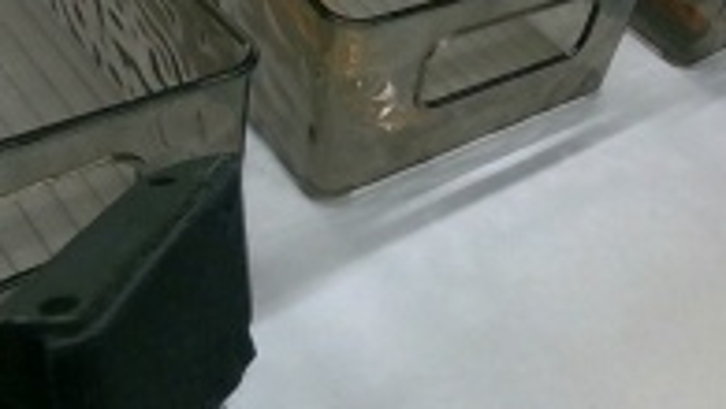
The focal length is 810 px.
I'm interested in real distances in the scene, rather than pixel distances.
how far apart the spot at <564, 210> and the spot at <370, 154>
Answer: 76 mm.
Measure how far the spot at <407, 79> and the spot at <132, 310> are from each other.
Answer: 193 mm.
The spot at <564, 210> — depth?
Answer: 294 mm.
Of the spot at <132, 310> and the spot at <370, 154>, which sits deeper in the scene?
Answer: The spot at <370, 154>.
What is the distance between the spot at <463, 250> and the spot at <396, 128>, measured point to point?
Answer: 47 mm.
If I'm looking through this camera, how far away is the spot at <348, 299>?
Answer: 257 mm.
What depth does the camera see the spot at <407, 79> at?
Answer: 257 mm.
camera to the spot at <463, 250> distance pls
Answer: 275 mm.
